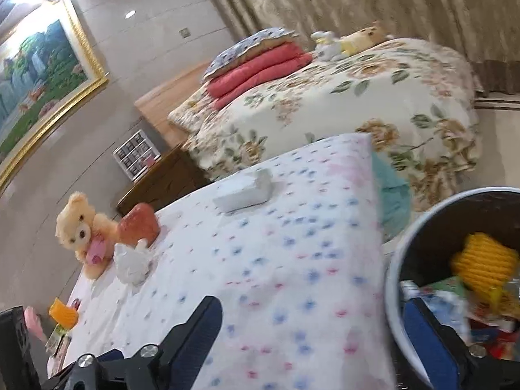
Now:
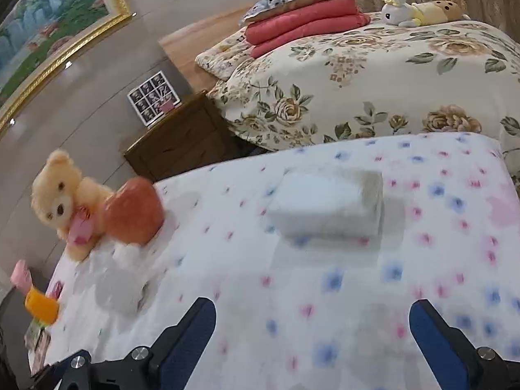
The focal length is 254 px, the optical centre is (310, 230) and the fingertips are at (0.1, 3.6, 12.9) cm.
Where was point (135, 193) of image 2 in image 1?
[140, 211]
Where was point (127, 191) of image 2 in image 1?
[134, 211]
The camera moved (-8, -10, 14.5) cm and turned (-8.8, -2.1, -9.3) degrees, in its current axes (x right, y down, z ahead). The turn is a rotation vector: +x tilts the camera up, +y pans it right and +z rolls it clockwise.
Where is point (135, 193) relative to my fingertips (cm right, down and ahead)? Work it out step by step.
Match in image 1: (140, 211)
Lens distortion: too large to triangulate
Estimated depth ~ 24.8 cm
Right of the camera ~ -21.0 cm
Down from the camera ~ -4.4 cm
From the fingertips = (right, down, depth) - fingertips = (-21.0, -4.4, 24.8) - (0.1, 3.6, 12.9) = (-21.1, -8.0, 11.9) cm
Is that point where the fingertips would close? no
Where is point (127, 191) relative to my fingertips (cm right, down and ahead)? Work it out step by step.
Match in image 1: (134, 211)
Lens distortion: too large to triangulate
Estimated depth ~ 24.3 cm
Right of the camera ~ -22.1 cm
Down from the camera ~ -4.6 cm
From the fingertips = (right, down, depth) - fingertips = (-22.1, -4.6, 24.3) - (0.1, 3.6, 12.9) = (-22.2, -8.2, 11.4) cm
Is that point where the fingertips would close? no
